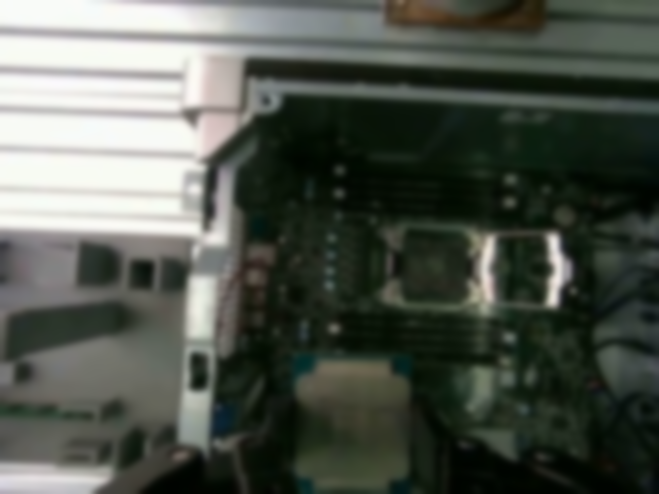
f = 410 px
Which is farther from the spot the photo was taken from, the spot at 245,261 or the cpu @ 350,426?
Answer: the spot at 245,261
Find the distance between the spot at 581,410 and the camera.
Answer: 35.2 cm
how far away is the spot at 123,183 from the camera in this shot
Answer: 38.8 cm
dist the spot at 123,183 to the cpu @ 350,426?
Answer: 34.0 cm
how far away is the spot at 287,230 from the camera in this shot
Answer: 36.3 cm
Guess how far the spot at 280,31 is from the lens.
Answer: 39.9 cm
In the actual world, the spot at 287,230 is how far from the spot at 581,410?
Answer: 30.1 cm
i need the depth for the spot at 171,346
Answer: 37.1 cm
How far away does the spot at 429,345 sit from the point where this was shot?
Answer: 35.4 cm
